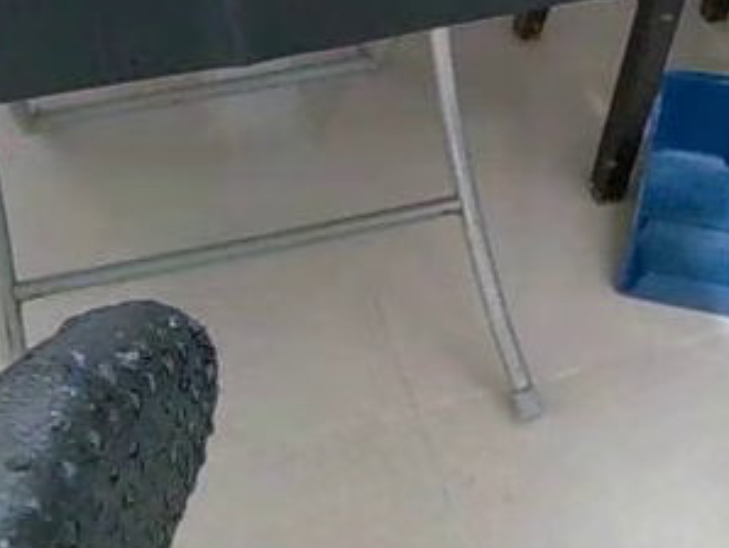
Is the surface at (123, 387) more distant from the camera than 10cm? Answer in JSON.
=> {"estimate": false}
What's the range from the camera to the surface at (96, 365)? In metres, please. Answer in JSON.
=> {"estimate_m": 0.082}
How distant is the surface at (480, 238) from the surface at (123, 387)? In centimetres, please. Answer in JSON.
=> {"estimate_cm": 91.6}
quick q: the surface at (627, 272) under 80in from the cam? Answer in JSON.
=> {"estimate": true}
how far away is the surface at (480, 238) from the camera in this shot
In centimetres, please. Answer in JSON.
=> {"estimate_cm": 98.6}
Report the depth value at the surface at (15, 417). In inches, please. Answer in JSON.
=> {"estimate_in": 3.0}
